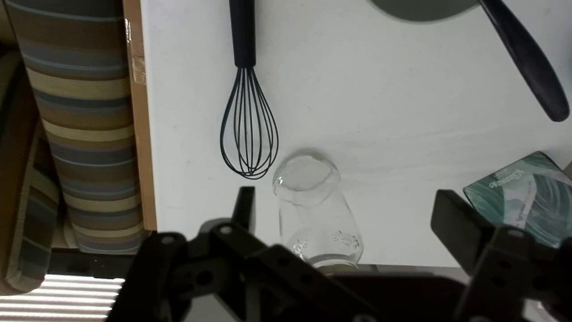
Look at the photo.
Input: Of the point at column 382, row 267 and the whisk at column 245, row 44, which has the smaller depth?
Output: the whisk at column 245, row 44
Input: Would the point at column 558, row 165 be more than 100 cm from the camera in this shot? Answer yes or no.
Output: no
